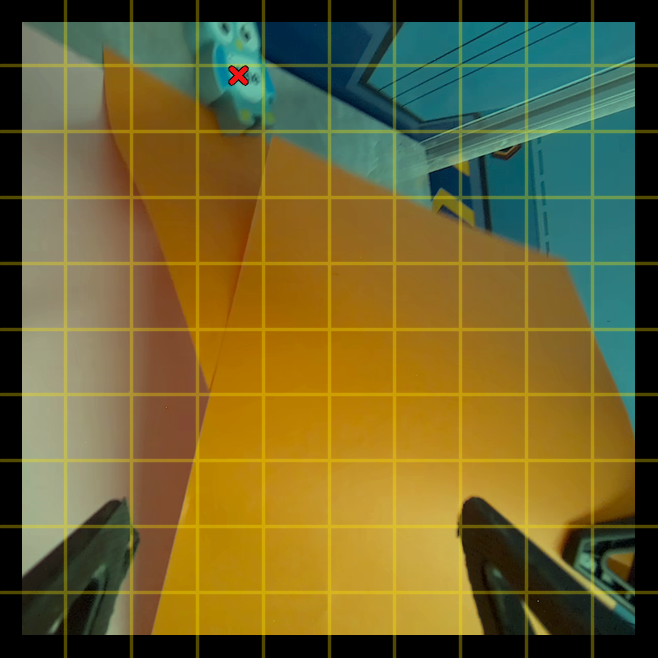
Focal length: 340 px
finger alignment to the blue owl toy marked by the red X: left by 4 cm, up by 12 cm
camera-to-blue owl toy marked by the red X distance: 21 cm
